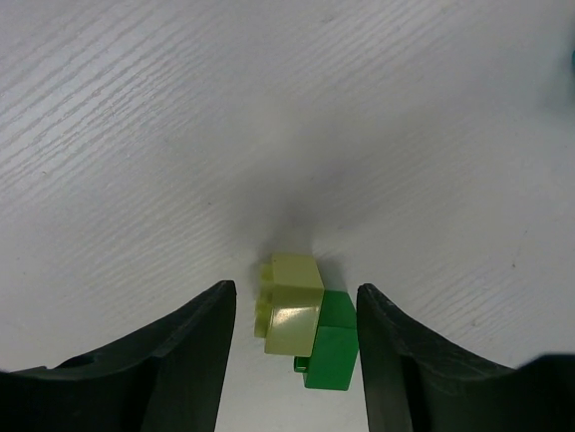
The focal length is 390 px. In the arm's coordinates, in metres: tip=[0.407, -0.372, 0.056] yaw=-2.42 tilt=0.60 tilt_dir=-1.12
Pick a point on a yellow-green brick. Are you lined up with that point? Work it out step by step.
Yellow-green brick: at (293, 300)
Where the gripper would land if lowered vertically: (293, 290)
Error right in the picture ≈ -0.001 m
Error up in the picture ≈ -0.002 m
Picture right, in the arm's axes = (cos(yaw), sin(yaw)) = (cos(-2.42), sin(-2.42)) = (-0.751, -0.661)
Picture up, in the arm's axes = (-sin(yaw), cos(yaw)) = (0.661, -0.751)
Move = error right × picture right + error up × picture up = -0.001 × (-0.751, -0.661) + (-0.002) × (0.661, -0.751) = (-0.001, 0.002) m
Target = tip + move = (0.407, -0.372) + (-0.001, 0.002) = (0.406, -0.370) m
Distance to move = √((-0.001)² + 0.002²) = 0.002 m
Lined up (within 0.02 m)? 0.002 < 0.02, so yes
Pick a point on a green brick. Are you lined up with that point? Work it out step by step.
Green brick: at (331, 351)
Where the gripper would land if lowered vertically: (293, 290)
Error right in the picture ≈ 0.014 m
Error up in the picture ≈ -0.026 m
Picture right, in the arm's axes = (cos(yaw), sin(yaw)) = (cos(-2.42), sin(-2.42)) = (-0.751, -0.661)
Picture up, in the arm's axes = (-sin(yaw), cos(yaw)) = (0.661, -0.751)
Move = error right × picture right + error up × picture up = 0.014 × (-0.751, -0.661) + (-0.026) × (0.661, -0.751) = (-0.028, 0.010) m
Target = tip + move = (0.407, -0.372) + (-0.028, 0.010) = (0.379, -0.362) m
Distance to move = √((-0.028)² + 0.010²) = 0.030 m
Lined up (within 0.02 m)? 0.030 ≥ 0.02, so no
